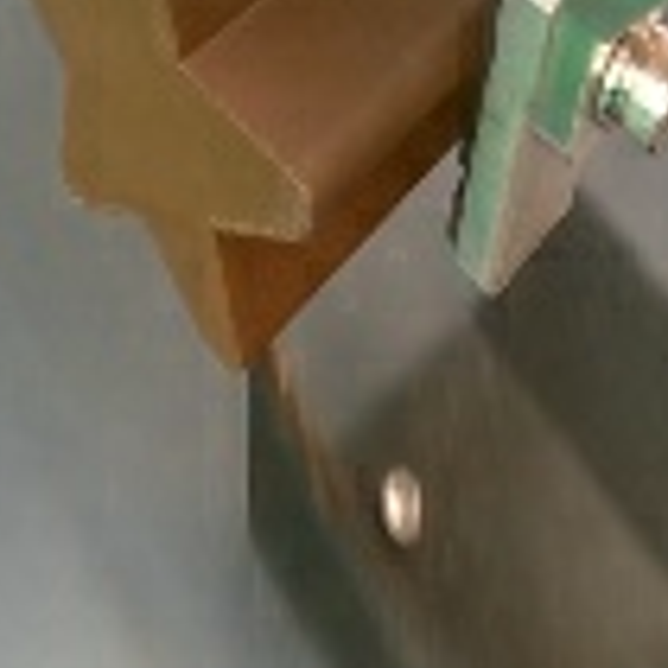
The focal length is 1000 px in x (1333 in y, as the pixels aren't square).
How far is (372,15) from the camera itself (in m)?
0.119

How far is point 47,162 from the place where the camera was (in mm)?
301

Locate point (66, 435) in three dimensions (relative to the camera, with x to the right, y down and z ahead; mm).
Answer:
(-72, 21, 267)

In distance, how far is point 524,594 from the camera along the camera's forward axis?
0.825 ft

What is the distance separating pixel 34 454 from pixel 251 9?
0.557ft

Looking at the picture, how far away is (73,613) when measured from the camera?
249 mm

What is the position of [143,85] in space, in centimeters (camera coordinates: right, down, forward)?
(-2.4, -2.3, 12.2)

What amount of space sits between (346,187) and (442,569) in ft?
0.502

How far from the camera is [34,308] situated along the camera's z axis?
28.1 centimetres

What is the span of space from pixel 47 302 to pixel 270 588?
0.090 meters

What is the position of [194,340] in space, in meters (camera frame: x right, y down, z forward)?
(-0.040, 0.001, 0.280)

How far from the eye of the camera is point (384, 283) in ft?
0.959

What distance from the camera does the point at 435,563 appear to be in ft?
0.829

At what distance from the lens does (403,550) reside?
0.253 meters

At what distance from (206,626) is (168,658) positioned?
0.43 inches

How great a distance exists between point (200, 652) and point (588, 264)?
0.123 metres

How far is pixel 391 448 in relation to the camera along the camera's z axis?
264mm
